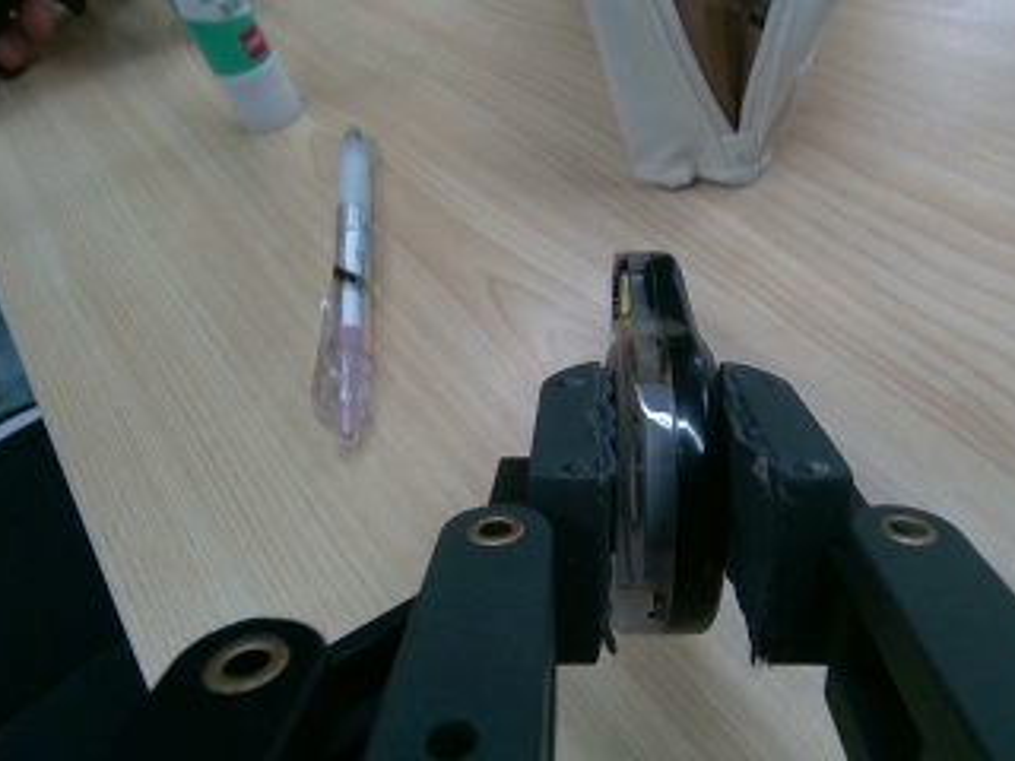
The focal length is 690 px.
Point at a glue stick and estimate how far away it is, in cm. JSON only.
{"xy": [252, 87], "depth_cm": 27.4}
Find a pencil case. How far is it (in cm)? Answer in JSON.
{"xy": [686, 147], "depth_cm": 21.4}
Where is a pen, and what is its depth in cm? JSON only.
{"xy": [340, 382], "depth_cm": 18.9}
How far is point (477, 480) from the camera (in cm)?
17.3
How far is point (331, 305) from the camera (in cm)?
20.9
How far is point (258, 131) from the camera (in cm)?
28.9
